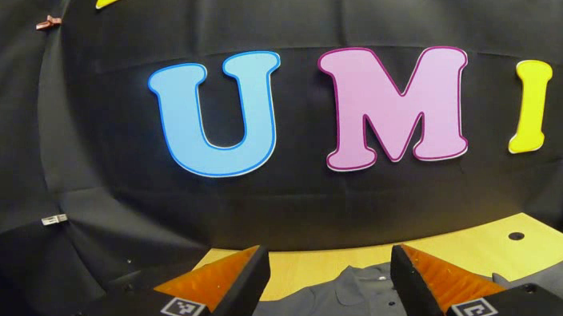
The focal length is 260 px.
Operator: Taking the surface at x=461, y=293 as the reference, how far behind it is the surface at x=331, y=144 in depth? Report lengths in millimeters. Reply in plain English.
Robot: The surface at x=331, y=144 sits deeper in the scene than the surface at x=461, y=293, by 505 millimeters.
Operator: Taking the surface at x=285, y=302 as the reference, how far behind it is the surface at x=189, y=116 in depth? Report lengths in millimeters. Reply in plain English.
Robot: The surface at x=189, y=116 sits deeper in the scene than the surface at x=285, y=302, by 86 millimeters.
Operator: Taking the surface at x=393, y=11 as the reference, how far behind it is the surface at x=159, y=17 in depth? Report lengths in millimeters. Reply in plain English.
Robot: The surface at x=159, y=17 sits deeper in the scene than the surface at x=393, y=11, by 80 millimeters.
